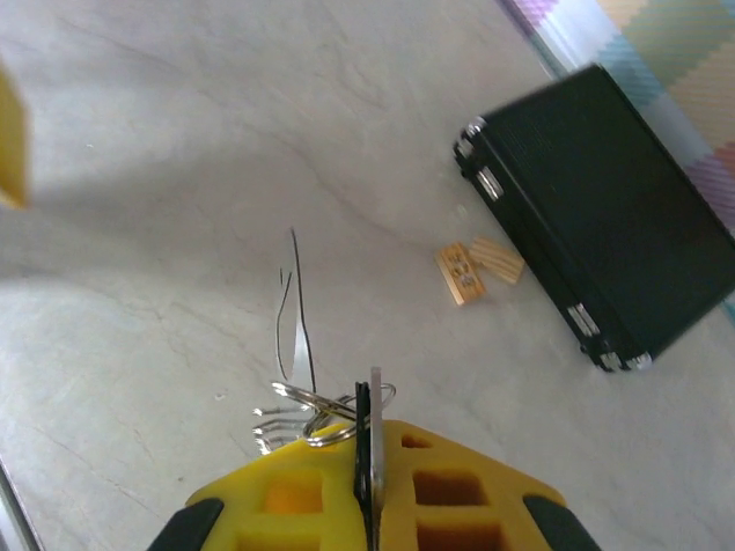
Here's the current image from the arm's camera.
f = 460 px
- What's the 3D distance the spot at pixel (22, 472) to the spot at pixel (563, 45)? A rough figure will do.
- 73 cm
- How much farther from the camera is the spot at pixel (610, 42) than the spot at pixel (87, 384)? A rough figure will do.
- 16 cm
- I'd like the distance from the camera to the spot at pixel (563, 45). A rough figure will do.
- 59 cm
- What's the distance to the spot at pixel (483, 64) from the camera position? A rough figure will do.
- 57 cm
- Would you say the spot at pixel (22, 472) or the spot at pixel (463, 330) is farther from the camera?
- the spot at pixel (463, 330)
